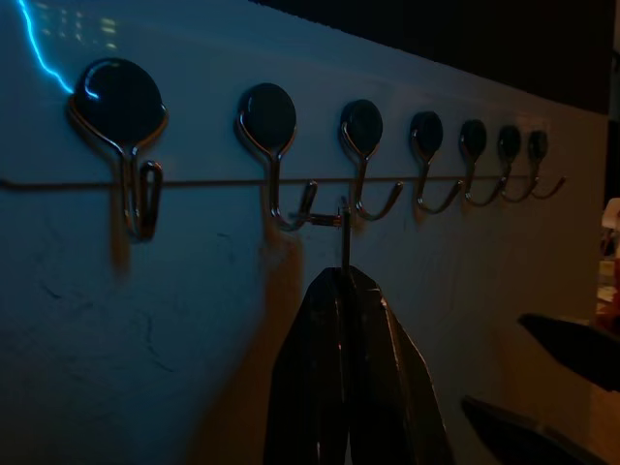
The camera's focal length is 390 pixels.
I'd like the distance from the camera to the surface at (432, 172). [inches] A rough figure will do. Tell me briefly.
Close to 7 inches.
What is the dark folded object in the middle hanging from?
one of the wall hooks
I'd like the distance from the camera to the surface at (239, 135). [inches] A rough figure will do. Tell me briefly.
Its depth is about 5 inches.
What's the distance to the hook near (276, 161) from the camera position (inches)? A rough figure will do. Tell me briefly.
5 inches.
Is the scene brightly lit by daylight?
No, the scene is dim and dark.
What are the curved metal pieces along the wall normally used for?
hanging things up
What is the distance between the camera and the surface at (23, 400) (inches)? A rough figure will do. Tell me briefly.
About 4 inches from the camera.
